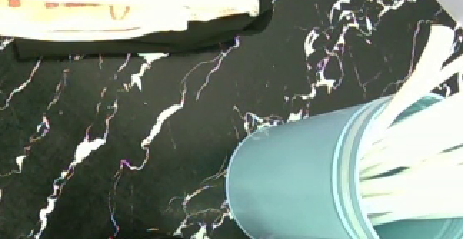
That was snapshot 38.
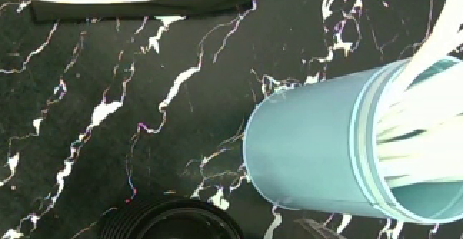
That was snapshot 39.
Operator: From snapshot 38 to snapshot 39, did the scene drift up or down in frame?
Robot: Up.
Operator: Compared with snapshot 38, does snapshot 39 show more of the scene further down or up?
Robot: Down.
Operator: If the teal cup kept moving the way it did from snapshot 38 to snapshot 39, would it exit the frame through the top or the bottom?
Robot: The top.
